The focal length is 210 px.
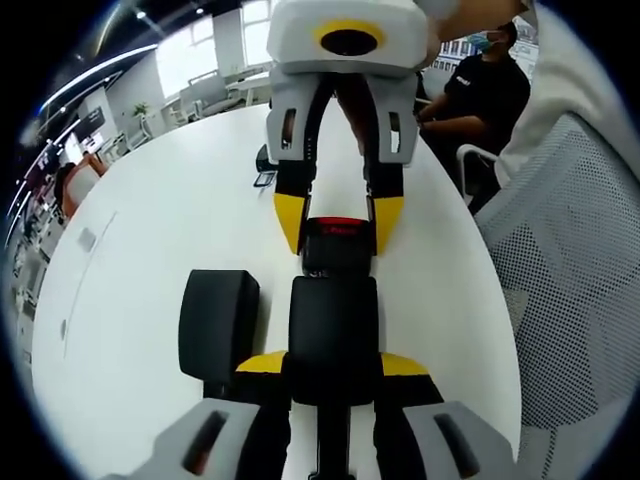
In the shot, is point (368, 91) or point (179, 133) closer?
point (368, 91)

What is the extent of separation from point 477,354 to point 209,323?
0.182m

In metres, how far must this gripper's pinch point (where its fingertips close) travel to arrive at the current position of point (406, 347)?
0.047

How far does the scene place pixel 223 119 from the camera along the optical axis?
0.448m

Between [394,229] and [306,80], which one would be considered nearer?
[306,80]

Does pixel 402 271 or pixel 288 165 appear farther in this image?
pixel 402 271

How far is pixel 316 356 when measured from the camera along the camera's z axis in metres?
0.096

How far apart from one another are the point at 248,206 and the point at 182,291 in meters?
0.108

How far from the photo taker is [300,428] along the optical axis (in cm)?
9.5

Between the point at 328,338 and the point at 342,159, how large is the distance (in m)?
0.228

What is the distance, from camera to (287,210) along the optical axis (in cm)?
14.0

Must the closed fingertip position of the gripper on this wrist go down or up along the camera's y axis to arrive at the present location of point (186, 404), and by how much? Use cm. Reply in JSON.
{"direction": "down", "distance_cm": 4.7}

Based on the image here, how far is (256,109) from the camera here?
46.7 centimetres

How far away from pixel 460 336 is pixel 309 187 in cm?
15.3

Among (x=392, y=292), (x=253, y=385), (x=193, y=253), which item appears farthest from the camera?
(x=193, y=253)

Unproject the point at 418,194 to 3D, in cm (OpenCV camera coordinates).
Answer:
(9.7, -6.7, 21.3)

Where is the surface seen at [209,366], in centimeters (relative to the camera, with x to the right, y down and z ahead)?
(-7.0, 6.4, 9.6)

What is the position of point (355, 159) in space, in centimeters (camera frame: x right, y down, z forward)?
(3.3, -12.5, 25.5)

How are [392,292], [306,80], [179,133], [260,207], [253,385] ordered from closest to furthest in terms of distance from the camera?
[253,385]
[306,80]
[392,292]
[260,207]
[179,133]

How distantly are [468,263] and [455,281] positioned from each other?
0.027 m

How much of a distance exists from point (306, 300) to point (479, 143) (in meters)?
0.782

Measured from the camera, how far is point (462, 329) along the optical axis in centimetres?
12.8

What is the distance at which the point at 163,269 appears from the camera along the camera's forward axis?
0.527 feet

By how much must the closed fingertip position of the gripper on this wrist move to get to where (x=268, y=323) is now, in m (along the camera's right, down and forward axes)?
(-0.046, -0.012, 0.020)

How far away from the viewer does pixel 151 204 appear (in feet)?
0.741

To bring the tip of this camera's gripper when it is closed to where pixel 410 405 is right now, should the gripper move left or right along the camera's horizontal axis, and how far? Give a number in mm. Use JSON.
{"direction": "right", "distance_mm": 24}

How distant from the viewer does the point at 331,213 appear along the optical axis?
7.68 inches
